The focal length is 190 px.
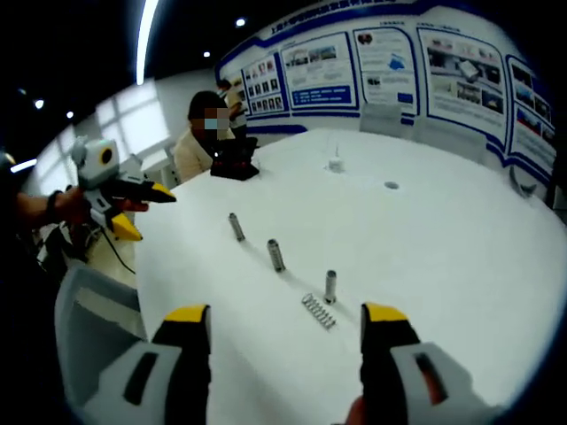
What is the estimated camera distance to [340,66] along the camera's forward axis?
1.61 meters

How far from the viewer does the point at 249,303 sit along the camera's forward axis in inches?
9.17

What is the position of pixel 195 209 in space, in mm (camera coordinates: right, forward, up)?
(-258, 483, 28)

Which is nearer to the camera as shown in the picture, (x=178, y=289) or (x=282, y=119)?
(x=178, y=289)

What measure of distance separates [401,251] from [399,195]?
185 mm

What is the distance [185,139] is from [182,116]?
3.68 metres

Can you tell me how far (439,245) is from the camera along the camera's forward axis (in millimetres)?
240

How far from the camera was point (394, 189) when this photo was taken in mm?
398

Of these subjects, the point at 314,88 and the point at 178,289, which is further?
the point at 314,88

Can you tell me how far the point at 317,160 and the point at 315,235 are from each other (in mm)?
378

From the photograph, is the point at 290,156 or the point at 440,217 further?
the point at 290,156

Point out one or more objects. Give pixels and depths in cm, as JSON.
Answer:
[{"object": "bare pin", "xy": [330, 285], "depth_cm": 19.2}, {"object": "loose spring", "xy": [318, 310], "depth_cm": 21.0}]

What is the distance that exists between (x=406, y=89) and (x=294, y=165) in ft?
5.86

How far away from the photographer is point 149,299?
246mm

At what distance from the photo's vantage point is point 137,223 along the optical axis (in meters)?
0.50

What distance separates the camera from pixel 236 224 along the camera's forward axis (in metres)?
0.32

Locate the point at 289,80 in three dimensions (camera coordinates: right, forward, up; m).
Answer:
(0.043, 2.241, 2.108)

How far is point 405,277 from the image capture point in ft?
0.71
